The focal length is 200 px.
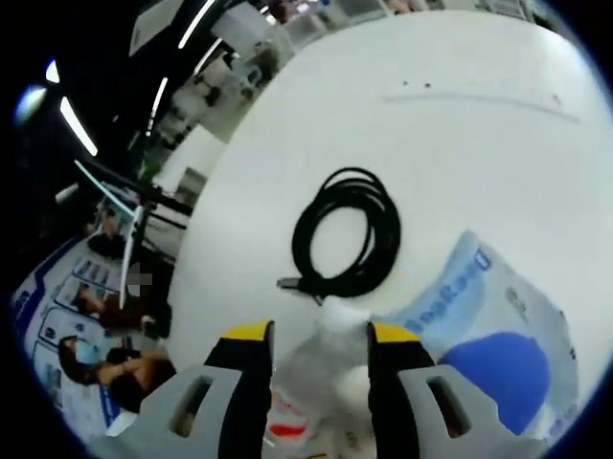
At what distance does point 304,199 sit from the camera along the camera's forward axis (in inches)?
9.06

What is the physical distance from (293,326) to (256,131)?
16.18 inches

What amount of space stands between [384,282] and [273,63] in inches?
147.91

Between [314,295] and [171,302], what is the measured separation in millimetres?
439

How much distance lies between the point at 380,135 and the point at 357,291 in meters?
0.166

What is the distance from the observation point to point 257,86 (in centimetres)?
269.4

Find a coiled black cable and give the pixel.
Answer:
(346, 234)

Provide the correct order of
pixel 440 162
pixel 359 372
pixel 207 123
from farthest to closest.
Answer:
1. pixel 207 123
2. pixel 440 162
3. pixel 359 372

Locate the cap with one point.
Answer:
(340, 311)

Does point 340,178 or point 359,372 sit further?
point 340,178

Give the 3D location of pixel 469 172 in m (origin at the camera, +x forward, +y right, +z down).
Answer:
(0.129, 0.130, -0.052)

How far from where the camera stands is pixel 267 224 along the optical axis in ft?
0.828

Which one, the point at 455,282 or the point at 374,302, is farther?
the point at 374,302

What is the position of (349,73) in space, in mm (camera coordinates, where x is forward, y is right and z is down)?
(291, 62, -304)

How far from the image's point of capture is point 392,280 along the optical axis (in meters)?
0.143

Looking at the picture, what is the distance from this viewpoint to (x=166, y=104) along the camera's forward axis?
3.047 m

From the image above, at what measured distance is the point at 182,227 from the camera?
1319 mm

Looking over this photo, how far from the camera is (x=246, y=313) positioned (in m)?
0.221

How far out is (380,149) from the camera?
192 mm
